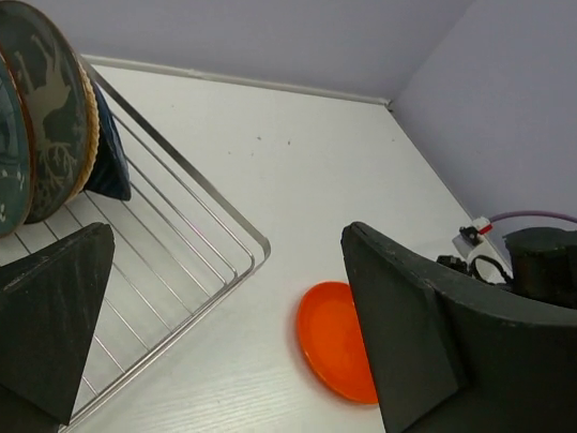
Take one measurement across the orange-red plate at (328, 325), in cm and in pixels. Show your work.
True span: about 13.3 cm
Opposite edges: (317, 285), (344, 396)
Span in the image = sqrt((344 - 317)^2 + (396 - 285)^2) = 114 px
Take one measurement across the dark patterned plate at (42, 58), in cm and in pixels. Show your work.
True span: about 17.8 cm
Opposite edges: (20, 3), (66, 200)
Span in the image = sqrt((66 - 20)^2 + (200 - 3)^2) = 202 px
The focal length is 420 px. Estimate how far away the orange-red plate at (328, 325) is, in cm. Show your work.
Depth = focal length * true span / span in the image = 420 * 13.3 / 114 = 49.0 cm
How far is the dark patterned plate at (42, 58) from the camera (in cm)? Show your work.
Depth = focal length * true span / span in the image = 420 * 17.8 / 202 = 37.0 cm
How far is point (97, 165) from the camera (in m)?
0.439
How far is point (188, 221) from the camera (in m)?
0.541
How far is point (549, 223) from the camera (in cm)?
76.6
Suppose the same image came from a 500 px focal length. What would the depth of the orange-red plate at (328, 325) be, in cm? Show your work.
Depth = focal length * true span / span in the image = 500 * 13.3 / 114 = 58.3 cm
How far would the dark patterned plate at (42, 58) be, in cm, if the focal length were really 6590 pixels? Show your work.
Depth = focal length * true span / span in the image = 6590 * 17.8 / 202 = 580.7 cm
